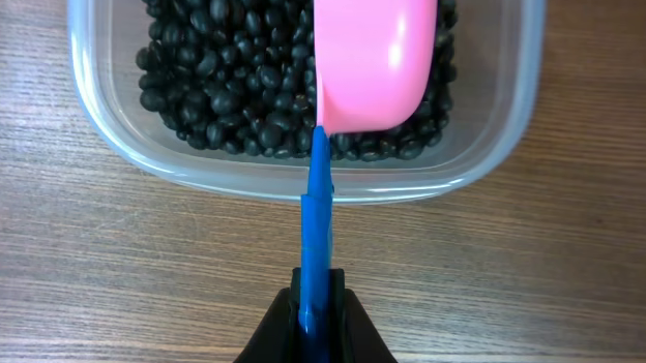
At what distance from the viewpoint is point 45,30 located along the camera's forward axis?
0.17 meters

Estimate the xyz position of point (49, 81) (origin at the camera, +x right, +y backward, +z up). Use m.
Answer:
(-0.145, -0.174, 0.053)

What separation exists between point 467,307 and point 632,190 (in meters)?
0.13

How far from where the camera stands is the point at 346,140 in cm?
14.9

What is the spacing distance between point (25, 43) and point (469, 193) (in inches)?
10.07

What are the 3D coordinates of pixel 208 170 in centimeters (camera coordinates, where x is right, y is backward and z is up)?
(-4.0, -11.7, 0.4)

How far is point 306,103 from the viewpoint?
15.3 centimetres

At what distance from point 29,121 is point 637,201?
355 mm

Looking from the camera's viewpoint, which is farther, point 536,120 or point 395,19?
point 536,120

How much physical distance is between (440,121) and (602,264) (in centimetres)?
15.4

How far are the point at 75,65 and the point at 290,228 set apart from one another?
0.401 feet

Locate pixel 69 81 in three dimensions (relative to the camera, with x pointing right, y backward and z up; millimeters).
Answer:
(-134, -175, 53)

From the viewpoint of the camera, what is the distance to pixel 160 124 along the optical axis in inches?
5.27

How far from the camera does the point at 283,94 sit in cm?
15.1

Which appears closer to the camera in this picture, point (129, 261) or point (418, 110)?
point (418, 110)

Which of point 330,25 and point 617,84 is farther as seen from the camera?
point 617,84

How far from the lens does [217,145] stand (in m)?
0.14

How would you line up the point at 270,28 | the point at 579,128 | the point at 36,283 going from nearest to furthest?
the point at 270,28
the point at 36,283
the point at 579,128

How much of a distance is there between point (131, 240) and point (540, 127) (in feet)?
0.80

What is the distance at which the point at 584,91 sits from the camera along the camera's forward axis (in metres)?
0.20

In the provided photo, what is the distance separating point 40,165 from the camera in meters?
0.18

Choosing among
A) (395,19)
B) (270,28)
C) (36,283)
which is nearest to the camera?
(395,19)

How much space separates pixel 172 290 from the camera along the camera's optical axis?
0.19 meters
